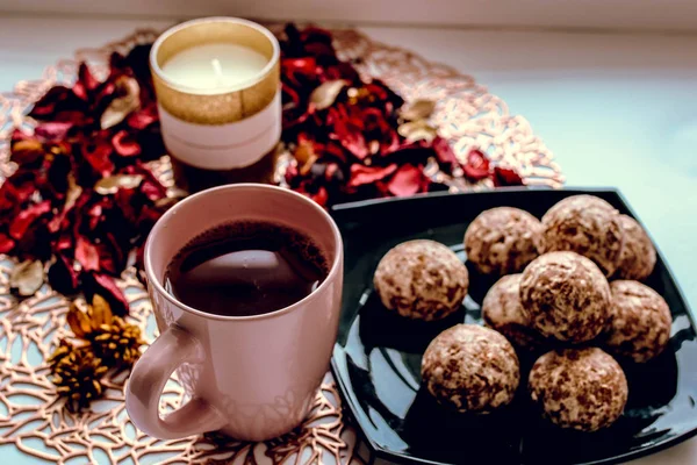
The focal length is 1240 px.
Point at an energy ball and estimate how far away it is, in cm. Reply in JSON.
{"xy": [471, 369], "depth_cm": 56.9}
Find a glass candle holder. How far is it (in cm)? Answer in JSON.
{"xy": [217, 101], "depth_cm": 65.8}
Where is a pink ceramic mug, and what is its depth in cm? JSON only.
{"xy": [237, 349], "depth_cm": 51.7}
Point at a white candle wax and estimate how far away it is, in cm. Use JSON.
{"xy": [214, 68], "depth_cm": 70.1}
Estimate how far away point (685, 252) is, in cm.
69.2
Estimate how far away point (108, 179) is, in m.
0.708
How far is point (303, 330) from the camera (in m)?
0.526
